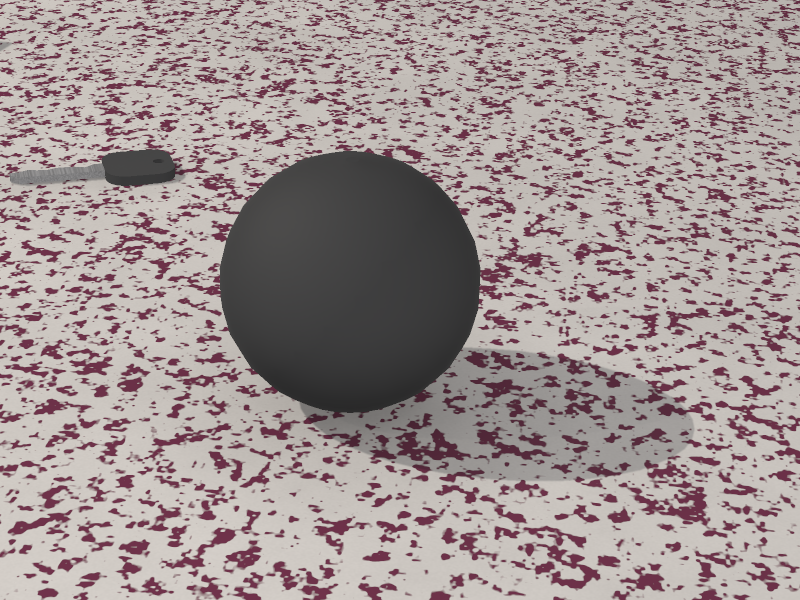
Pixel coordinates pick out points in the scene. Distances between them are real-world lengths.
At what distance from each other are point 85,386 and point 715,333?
0.179 meters

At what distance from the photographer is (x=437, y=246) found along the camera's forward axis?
0.398m

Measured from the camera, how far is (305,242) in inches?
15.41

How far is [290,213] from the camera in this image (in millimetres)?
396

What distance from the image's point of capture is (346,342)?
39.2 cm

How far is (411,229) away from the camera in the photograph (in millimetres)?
395

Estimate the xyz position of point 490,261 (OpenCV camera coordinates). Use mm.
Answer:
(28, -12, 516)

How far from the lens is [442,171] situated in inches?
22.97

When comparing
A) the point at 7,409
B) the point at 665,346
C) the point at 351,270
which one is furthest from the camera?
the point at 665,346

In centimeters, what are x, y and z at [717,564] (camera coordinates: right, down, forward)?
(7.2, 6.0, 37.2)

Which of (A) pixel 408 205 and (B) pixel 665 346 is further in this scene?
(B) pixel 665 346

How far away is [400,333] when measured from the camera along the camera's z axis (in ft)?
1.293

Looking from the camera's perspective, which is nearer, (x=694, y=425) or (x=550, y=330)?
(x=694, y=425)

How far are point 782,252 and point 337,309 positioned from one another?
0.642ft

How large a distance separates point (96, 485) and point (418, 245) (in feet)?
0.315

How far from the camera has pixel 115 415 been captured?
42.4cm

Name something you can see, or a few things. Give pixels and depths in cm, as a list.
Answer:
- key (111,169): 56.8 cm

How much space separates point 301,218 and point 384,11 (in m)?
0.385
